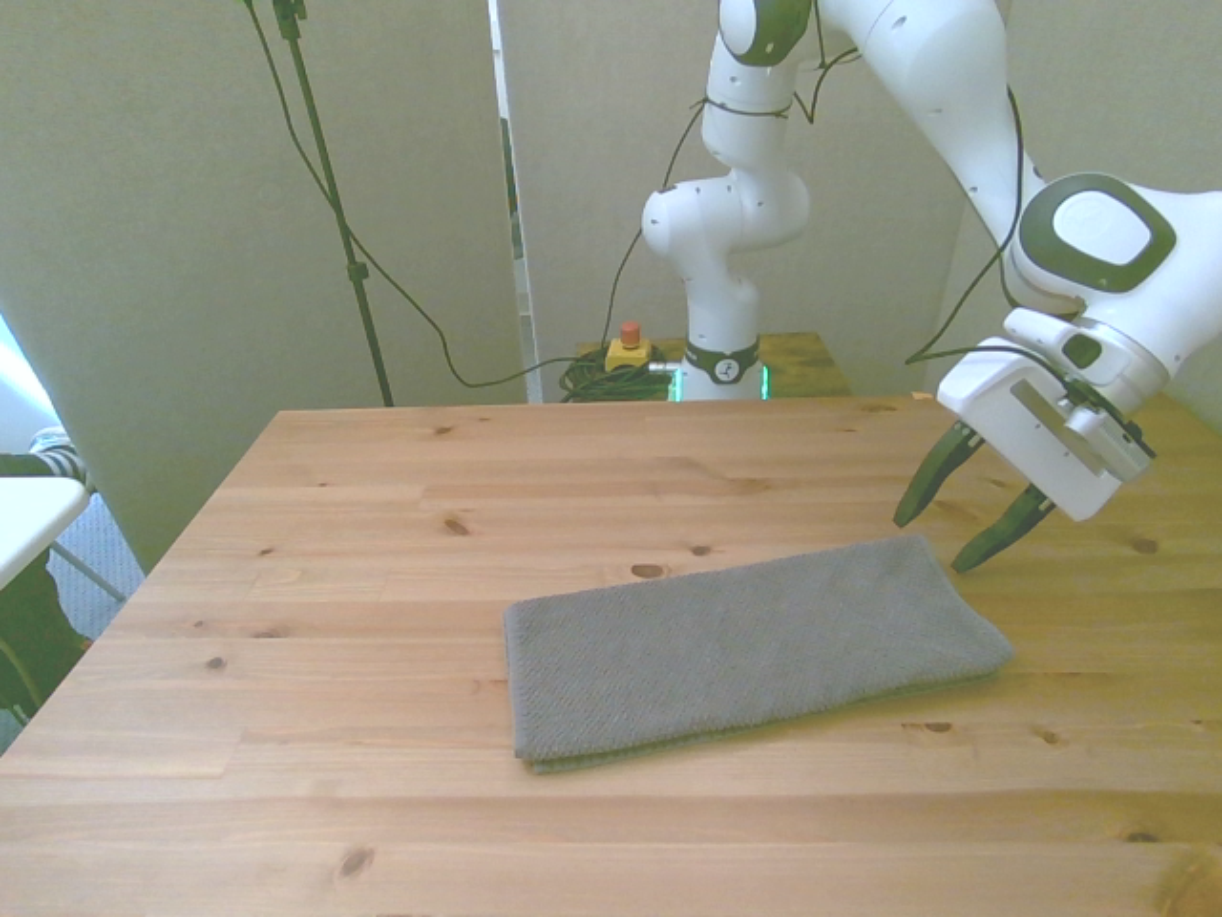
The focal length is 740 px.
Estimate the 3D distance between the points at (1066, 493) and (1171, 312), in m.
0.164
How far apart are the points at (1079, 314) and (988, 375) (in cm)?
12.2
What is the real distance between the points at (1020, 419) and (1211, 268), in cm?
16.7
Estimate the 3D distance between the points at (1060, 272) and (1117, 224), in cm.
4.9
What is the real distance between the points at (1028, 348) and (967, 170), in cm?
25.7
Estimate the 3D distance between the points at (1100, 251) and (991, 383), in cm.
13.0
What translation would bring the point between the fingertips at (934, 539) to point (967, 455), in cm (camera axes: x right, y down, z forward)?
0.8, -7.5, -4.4
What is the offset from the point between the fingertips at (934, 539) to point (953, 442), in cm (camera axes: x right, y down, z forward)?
-0.2, -8.6, -4.1
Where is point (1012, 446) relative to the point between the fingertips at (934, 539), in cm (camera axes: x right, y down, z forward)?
4.3, -8.3, -5.0
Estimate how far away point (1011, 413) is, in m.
0.598
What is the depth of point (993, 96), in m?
0.685
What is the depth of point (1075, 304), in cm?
63.2
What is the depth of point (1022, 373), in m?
0.584
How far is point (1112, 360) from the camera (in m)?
0.570
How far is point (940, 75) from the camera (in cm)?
65.9
